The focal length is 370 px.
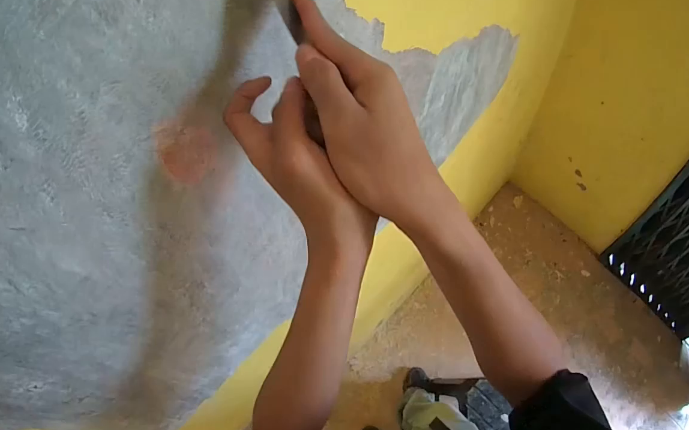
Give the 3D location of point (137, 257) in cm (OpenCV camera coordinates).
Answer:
(-17.6, 3.5, 27.7)

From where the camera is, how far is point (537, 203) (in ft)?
5.79

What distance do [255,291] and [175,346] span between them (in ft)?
0.44

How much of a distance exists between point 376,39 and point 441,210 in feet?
0.78

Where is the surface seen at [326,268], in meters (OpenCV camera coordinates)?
(-0.012, 0.035, 0.235)

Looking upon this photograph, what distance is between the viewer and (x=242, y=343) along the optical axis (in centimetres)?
55.2

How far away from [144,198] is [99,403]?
11.81 inches

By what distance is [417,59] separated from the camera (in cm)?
44.4

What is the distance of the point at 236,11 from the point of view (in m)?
0.22

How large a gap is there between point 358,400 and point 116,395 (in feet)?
4.05

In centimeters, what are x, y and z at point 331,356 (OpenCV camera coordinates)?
(-1.0, 11.0, 27.3)

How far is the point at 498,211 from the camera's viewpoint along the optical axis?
5.843ft

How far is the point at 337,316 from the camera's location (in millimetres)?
254

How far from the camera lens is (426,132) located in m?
0.62

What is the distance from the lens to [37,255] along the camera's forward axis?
0.628 ft

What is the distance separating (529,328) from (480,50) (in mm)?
527

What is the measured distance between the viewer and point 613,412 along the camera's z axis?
1.23 meters
